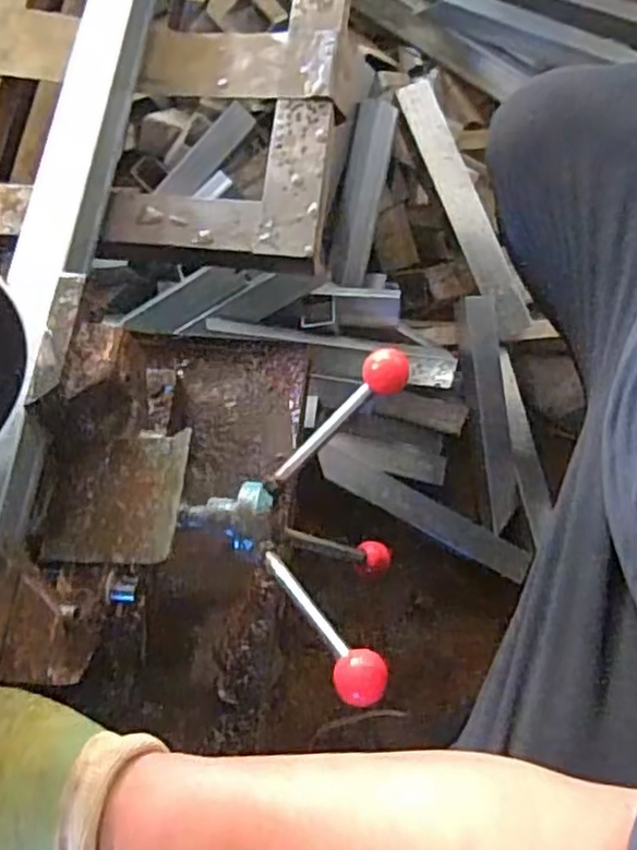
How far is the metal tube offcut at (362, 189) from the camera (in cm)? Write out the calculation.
Opposite edges: (382, 93), (341, 286)
Physical size ≈ 26.7 cm
Size in the image = sqrt((382 - 341)^2 + (286 - 93)^2) = 197 px
Focal length ≈ 720 px
Distance from the camera = focal length * physical size / size in the image = 720 * 26.7 / 197 = 97.6 cm
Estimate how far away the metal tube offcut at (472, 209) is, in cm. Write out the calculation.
Opposite edges: (407, 84), (521, 337)
Physical size ≈ 37.3 cm
Size in the image = sqrt((521 - 407)^2 + (337 - 84)^2) = 277 px
Distance from the camera = focal length * physical size / size in the image = 720 * 37.3 / 277 = 97.0 cm
